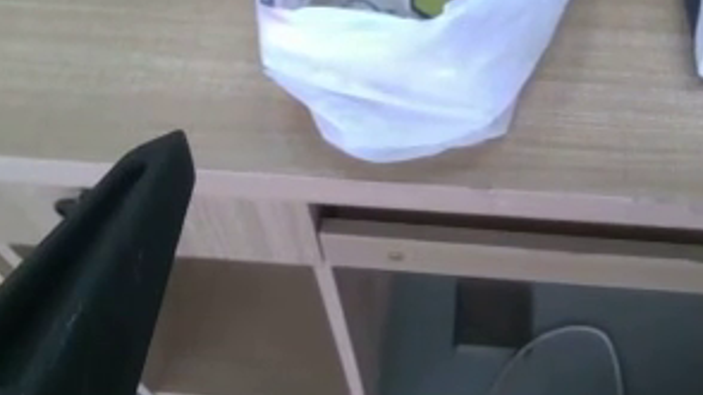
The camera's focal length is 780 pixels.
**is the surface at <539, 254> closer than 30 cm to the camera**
No

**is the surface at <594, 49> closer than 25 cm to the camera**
No

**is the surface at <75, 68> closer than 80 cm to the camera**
Yes

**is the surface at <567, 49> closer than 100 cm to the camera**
Yes

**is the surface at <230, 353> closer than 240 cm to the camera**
Yes

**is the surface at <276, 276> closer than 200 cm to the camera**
Yes

